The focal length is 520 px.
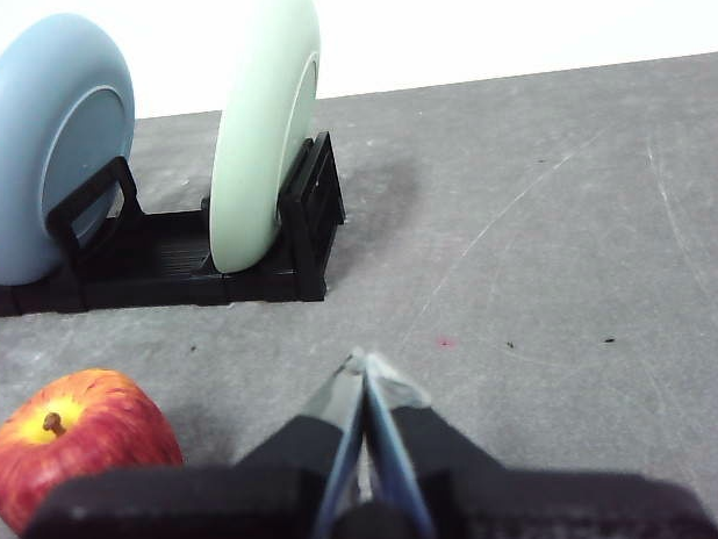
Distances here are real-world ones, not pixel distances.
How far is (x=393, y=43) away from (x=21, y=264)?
1.824 ft

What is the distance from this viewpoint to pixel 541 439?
0.25 m

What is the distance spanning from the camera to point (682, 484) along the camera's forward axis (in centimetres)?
21.8

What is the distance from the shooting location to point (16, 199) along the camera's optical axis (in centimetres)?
32.0

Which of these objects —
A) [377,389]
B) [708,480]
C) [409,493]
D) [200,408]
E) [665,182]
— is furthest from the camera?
[665,182]

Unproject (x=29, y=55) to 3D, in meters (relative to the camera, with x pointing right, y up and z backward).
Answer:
(-0.189, 0.123, -0.303)

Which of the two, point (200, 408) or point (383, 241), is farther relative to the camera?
point (383, 241)

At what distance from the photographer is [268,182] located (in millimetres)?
300

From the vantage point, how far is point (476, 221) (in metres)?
0.42

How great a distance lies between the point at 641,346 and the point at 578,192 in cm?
18.2

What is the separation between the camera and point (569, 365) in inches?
11.06

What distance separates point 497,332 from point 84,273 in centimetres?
29.9

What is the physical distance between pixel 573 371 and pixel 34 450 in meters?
0.25

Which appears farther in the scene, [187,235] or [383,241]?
[187,235]

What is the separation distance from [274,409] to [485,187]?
0.28 meters

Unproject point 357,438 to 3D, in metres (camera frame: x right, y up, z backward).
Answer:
(0.000, -0.036, -0.111)

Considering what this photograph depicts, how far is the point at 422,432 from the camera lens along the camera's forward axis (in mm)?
90

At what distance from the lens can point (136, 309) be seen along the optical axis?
1.271ft

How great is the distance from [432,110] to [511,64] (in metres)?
0.17

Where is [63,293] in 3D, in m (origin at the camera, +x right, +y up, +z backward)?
(-0.215, -0.017, -0.386)

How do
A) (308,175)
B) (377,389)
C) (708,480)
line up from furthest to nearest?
(308,175)
(708,480)
(377,389)

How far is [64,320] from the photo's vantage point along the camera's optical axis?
1.276 ft

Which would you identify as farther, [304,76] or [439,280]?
[439,280]
